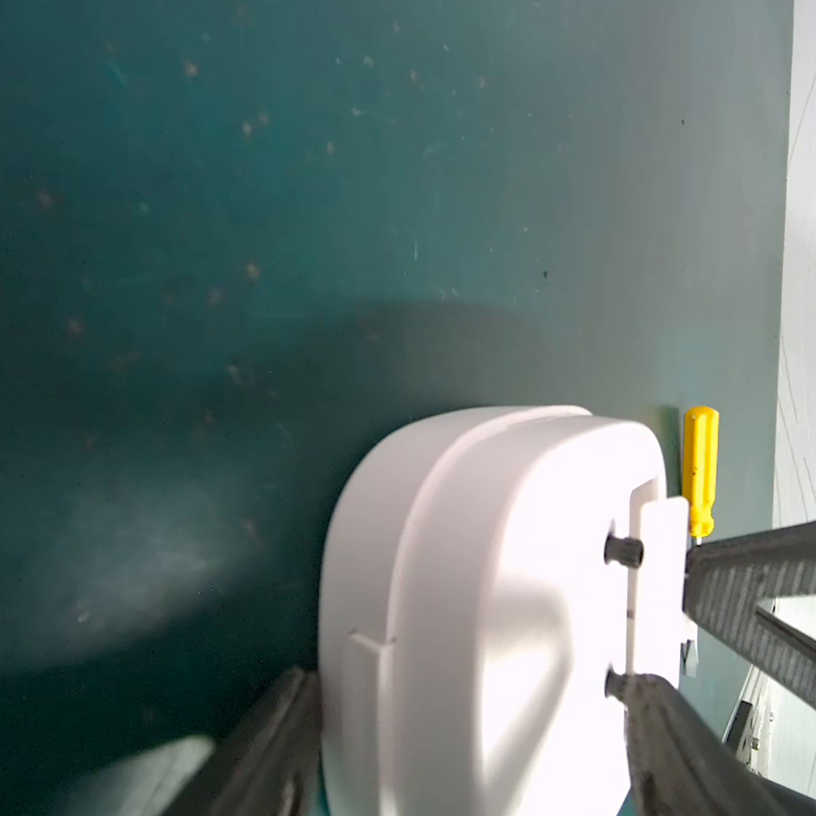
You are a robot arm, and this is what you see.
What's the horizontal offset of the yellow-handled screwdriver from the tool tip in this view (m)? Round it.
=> 0.12 to the right
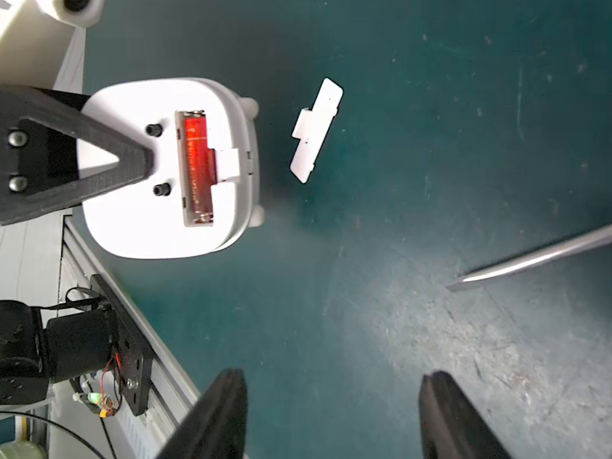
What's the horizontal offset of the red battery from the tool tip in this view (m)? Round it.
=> 0.06 to the left
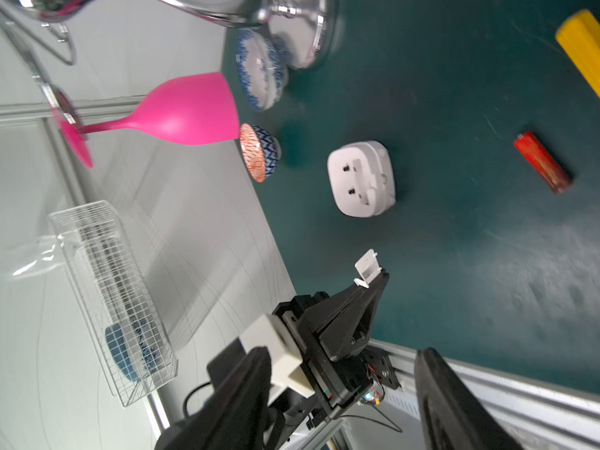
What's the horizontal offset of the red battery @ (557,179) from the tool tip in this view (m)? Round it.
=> 0.17 to the right
